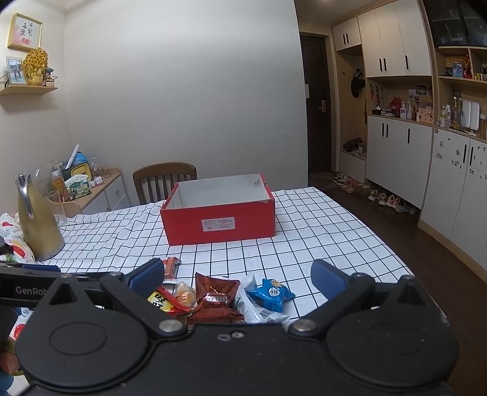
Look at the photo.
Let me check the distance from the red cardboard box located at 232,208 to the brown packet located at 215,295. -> 23.6 centimetres
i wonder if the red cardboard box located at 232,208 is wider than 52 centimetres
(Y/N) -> N
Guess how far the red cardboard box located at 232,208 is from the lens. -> 52.4 centimetres
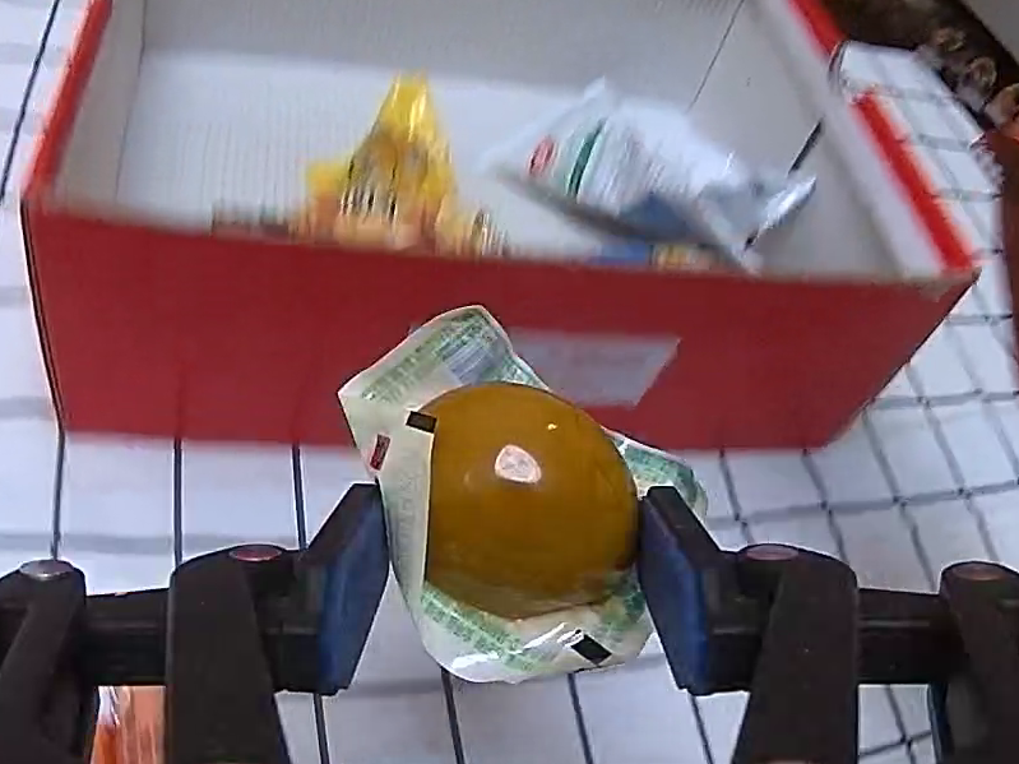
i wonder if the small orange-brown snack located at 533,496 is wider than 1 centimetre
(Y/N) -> Y
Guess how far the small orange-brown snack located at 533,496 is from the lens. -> 13.3 centimetres
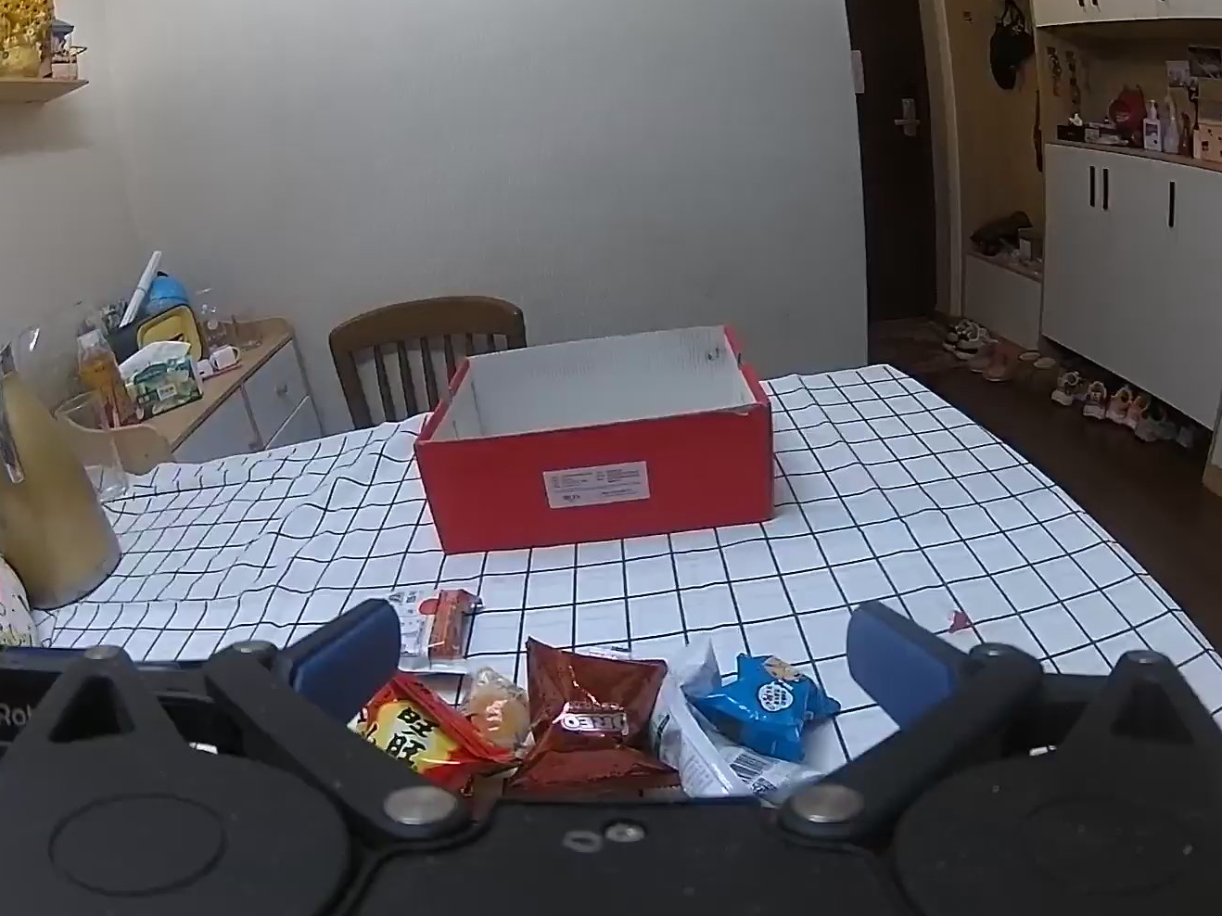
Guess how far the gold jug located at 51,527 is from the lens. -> 51.8 centimetres
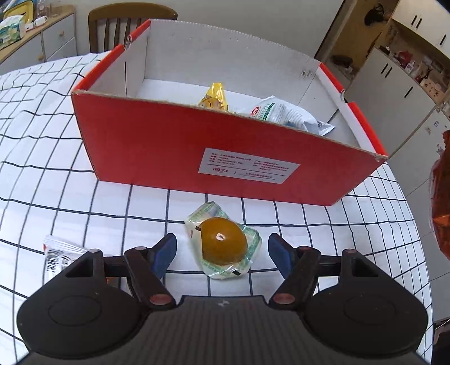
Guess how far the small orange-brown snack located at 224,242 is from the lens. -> 13.9 centimetres
